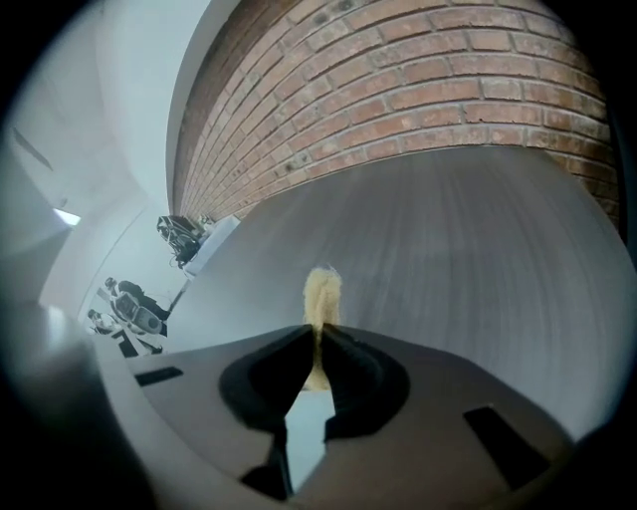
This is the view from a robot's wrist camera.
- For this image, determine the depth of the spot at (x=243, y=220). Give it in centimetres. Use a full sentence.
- Seen from the camera, the spot at (x=243, y=220) lies at a depth of 73cm.
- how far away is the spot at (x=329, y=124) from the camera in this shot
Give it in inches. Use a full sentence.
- From the viewpoint of this photo, the spot at (x=329, y=124) is 15in away.
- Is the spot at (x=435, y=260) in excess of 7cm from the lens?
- Yep.
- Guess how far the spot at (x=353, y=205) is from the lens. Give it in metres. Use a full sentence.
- The spot at (x=353, y=205) is at a depth of 0.31m.
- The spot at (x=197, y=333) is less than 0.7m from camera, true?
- Yep.
